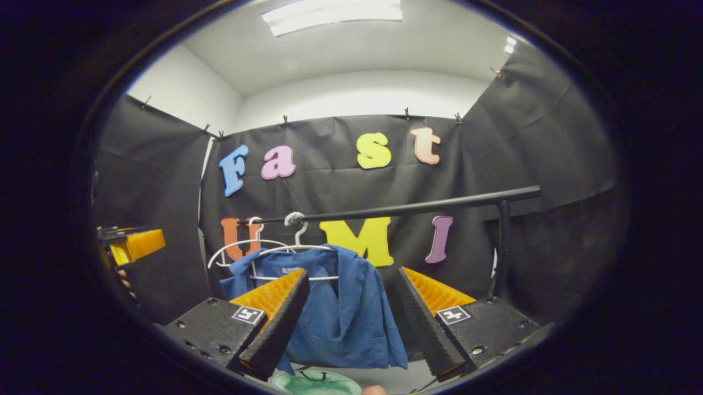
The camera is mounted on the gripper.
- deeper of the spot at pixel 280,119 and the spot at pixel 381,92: spot at pixel 381,92
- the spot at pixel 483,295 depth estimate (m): 0.72
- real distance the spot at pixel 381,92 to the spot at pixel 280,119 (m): 1.38
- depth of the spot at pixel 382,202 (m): 0.91
